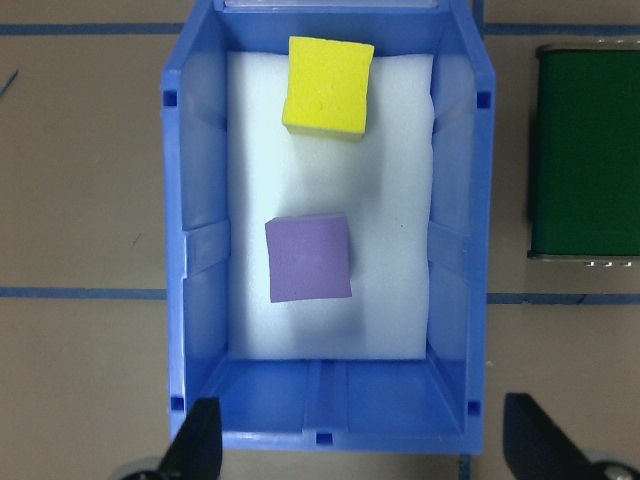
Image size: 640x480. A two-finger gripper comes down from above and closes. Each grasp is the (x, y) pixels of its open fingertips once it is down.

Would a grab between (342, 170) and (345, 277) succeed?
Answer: No

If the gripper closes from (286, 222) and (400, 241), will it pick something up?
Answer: No

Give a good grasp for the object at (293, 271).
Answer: [[259, 257], [361, 251]]

